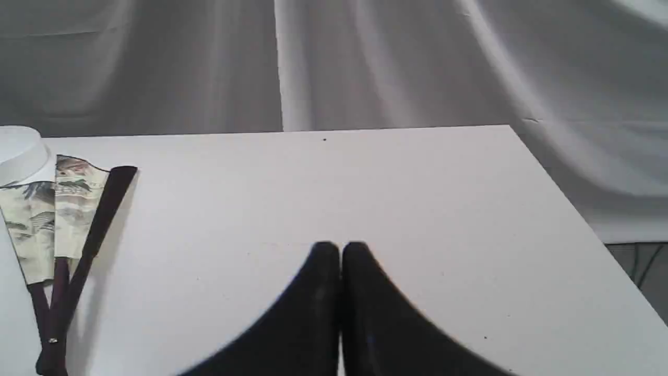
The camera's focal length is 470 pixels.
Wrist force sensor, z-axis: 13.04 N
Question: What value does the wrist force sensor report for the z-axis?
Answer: The wrist force sensor reports 13.04 N for the z-axis.

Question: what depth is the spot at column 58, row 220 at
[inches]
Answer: Around 18.0 inches

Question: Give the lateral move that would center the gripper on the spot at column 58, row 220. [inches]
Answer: Left: 10.5 inches

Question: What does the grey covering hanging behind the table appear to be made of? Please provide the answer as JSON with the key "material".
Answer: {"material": "fabric"}

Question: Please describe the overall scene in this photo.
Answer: The photo shows a mostly empty white table with grey drapery hanging behind it. At the left are a white rounded object and a dark item with pale, patterned sections. Dark gripper fingers extend into view from the bottom edge.

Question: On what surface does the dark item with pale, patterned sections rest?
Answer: It rests on the white table.

